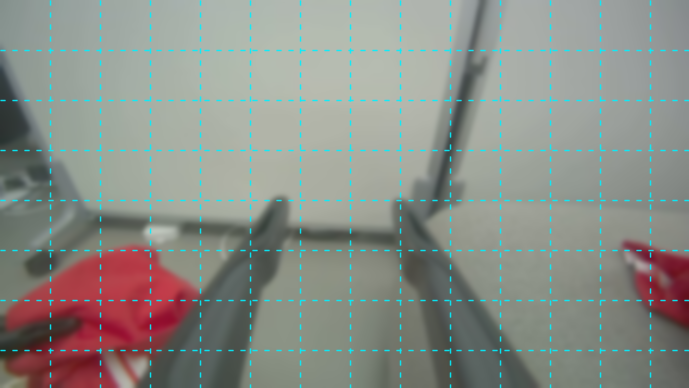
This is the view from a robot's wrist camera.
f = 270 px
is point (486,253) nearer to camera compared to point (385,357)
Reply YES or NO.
YES

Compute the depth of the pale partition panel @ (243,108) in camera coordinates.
Roughly 56.6 centimeters

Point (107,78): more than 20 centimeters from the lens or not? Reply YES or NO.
YES

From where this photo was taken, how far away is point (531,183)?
Roughly 62.4 centimeters

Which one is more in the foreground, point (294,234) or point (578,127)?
Point (578,127)

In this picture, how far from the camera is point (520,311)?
Roughly 19.8 centimeters

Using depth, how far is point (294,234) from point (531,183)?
Roughly 64.0 centimeters

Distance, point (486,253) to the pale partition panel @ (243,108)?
Roughly 52.9 centimeters

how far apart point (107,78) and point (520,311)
Roughly 80.3 centimeters

